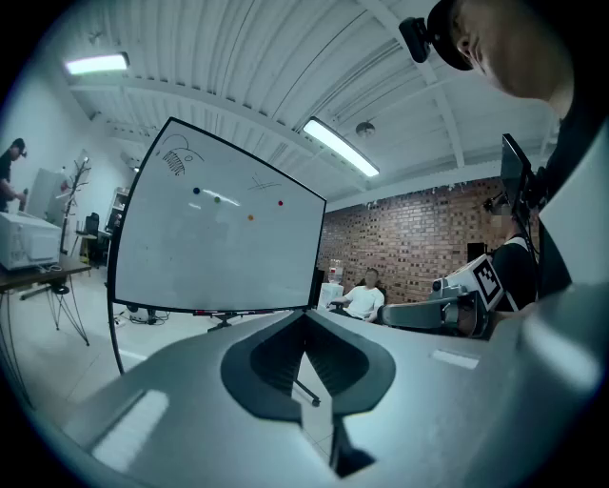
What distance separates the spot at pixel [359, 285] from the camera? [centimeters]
224.3 cm.
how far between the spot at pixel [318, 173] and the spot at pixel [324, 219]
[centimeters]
117.8 cm.
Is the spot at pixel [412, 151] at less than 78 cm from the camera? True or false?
False.
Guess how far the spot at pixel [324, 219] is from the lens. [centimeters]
357.8 cm.
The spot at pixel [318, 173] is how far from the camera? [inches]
109.1 in.
